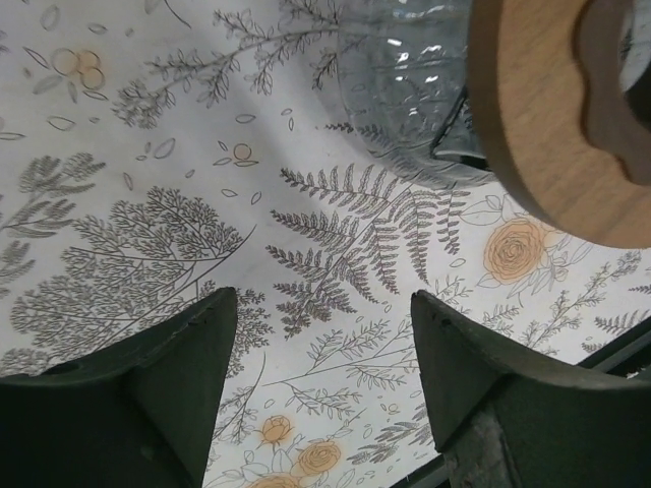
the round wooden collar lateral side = Right
